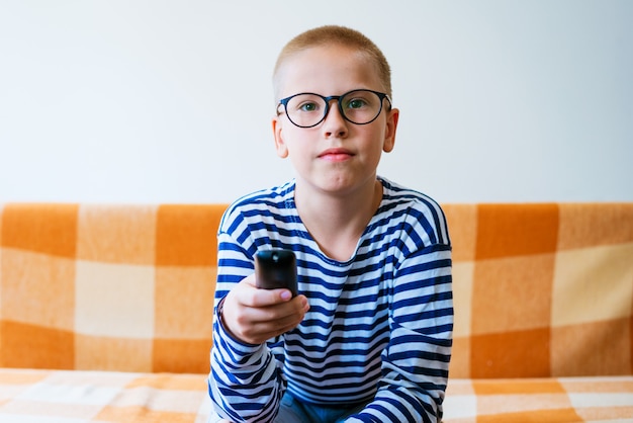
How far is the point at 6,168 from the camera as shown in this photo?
5.44ft

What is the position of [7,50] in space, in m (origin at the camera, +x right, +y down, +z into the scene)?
(-0.77, -0.40, 1.62)

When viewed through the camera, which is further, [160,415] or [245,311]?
[160,415]

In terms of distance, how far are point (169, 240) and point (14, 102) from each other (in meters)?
0.55

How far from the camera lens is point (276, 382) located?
95cm

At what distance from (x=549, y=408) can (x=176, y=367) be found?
0.83m

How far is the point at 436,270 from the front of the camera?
36.8 inches

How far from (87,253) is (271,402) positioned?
79 cm

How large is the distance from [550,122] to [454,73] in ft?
0.88

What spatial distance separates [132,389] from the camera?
1.40 metres

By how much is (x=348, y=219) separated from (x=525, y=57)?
85 centimetres

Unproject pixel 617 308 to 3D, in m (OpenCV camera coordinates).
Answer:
(0.70, 0.22, 1.51)

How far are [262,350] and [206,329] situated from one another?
0.67 metres

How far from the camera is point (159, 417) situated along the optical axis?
128cm

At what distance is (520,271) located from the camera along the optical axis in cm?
151

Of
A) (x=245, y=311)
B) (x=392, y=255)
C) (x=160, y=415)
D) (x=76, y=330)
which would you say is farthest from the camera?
(x=76, y=330)

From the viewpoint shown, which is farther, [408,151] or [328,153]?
[408,151]

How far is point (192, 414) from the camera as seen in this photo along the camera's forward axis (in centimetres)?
130

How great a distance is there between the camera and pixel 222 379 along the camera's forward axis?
2.91 ft

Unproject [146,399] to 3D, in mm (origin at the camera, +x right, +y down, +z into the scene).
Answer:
(-353, 388, 1349)

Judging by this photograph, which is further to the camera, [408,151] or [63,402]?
[408,151]

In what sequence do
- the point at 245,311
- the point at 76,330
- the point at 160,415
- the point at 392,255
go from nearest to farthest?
the point at 245,311 → the point at 392,255 → the point at 160,415 → the point at 76,330

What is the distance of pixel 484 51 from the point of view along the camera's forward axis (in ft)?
5.16
